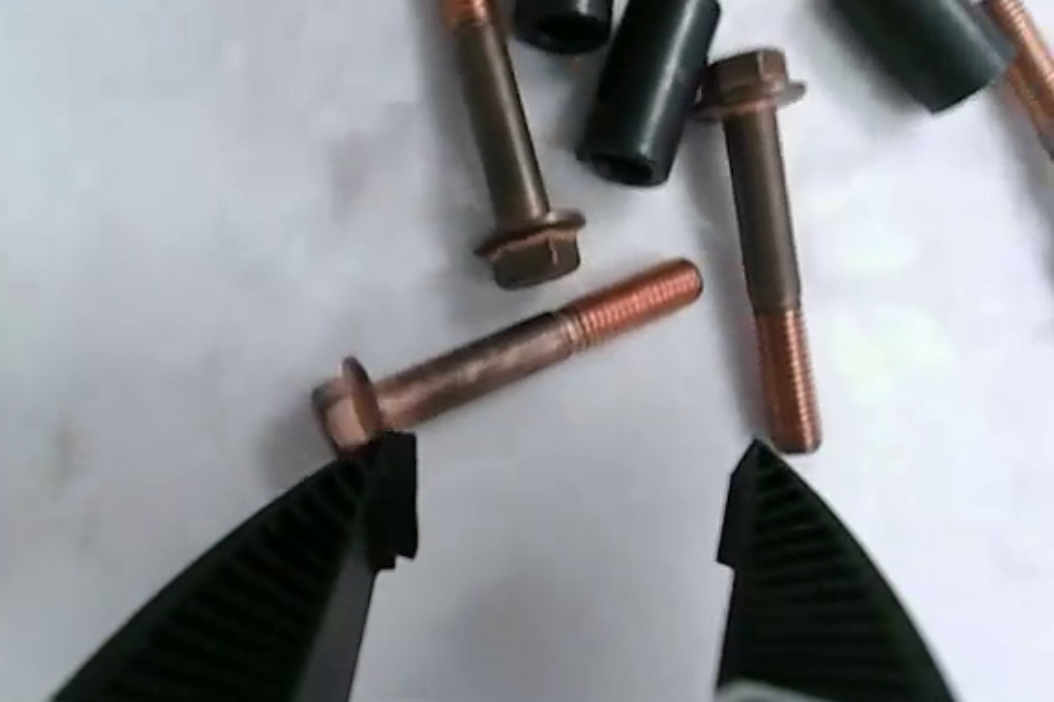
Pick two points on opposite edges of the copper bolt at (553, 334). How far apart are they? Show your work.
Actual span ≈ 7.4 cm
Edge pixels: (320, 419), (701, 282)
Span in pixels = √((701 − 320)² + (419 − 282)²) = 405 px
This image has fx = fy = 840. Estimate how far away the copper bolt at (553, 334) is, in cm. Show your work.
Distance from the camera = focal length × actual span / span in pixels = 840 × 7.4 / 405 = 15.3 cm
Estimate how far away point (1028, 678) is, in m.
0.168
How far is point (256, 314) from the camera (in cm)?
14.8
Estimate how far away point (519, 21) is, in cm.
15.1
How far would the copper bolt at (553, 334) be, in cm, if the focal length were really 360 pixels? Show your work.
Distance from the camera = focal length × actual span / span in pixels = 360 × 7.4 / 405 = 6.6 cm
